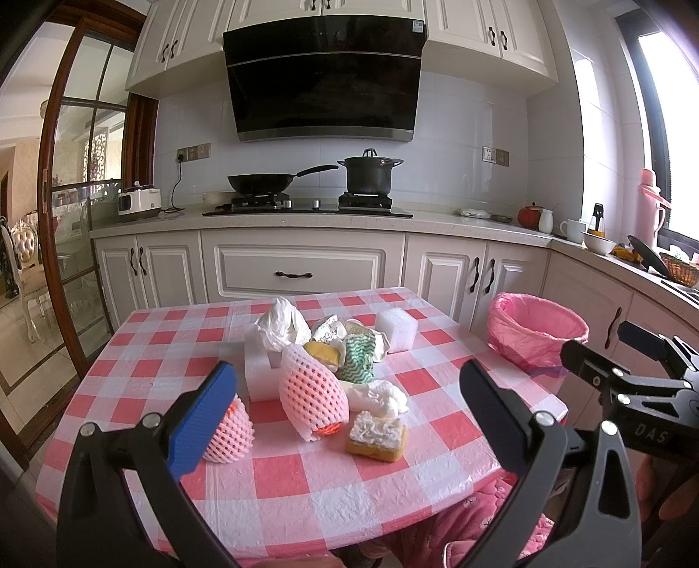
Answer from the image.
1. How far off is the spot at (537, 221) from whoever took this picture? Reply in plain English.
The camera is separated from the spot at (537, 221) by 1008 mm.
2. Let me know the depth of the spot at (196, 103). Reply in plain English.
Measured from the camera, the spot at (196, 103) is 1167 mm away.
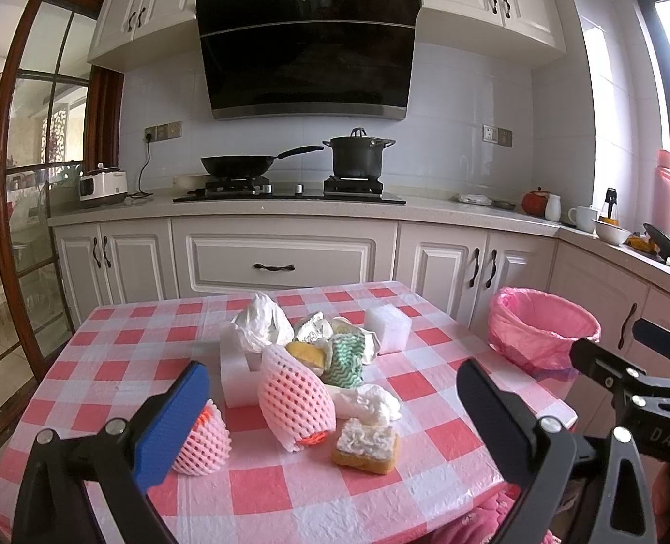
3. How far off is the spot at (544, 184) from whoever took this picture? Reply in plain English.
The camera is separated from the spot at (544, 184) by 1156 mm.
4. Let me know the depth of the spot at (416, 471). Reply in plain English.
Measured from the camera, the spot at (416, 471) is 254 mm away.
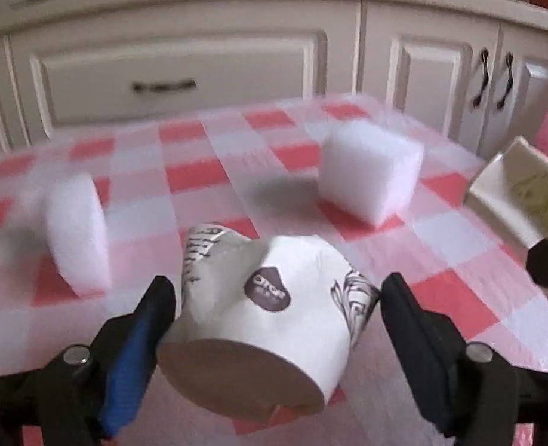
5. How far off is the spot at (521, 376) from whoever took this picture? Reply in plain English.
The camera is separated from the spot at (521, 376) by 69 mm.
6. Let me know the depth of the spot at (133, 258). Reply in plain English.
Measured from the camera, the spot at (133, 258) is 250 mm away.
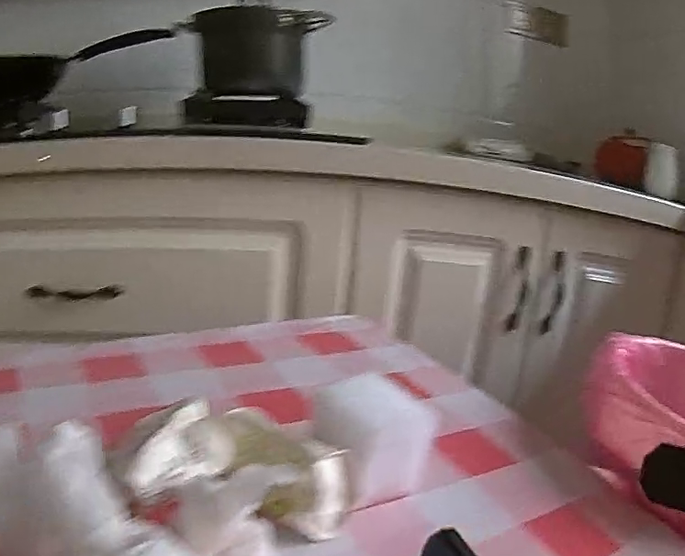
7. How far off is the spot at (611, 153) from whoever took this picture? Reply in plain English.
The camera is separated from the spot at (611, 153) by 1149 mm.
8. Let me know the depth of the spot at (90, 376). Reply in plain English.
Measured from the camera, the spot at (90, 376) is 451 mm away.
